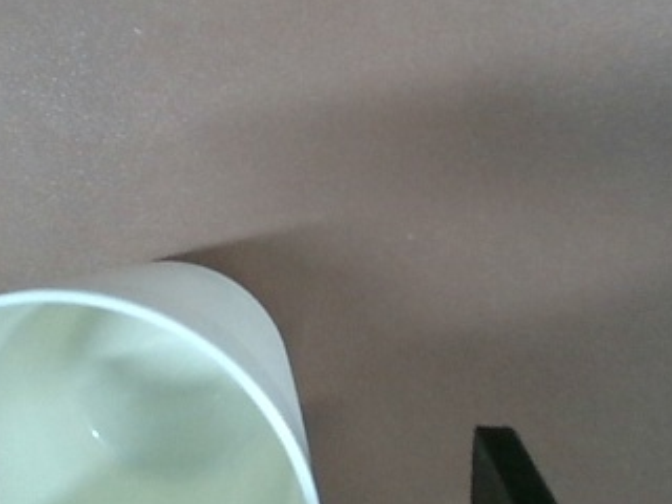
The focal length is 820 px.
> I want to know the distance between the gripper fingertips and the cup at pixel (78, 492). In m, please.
0.042 m
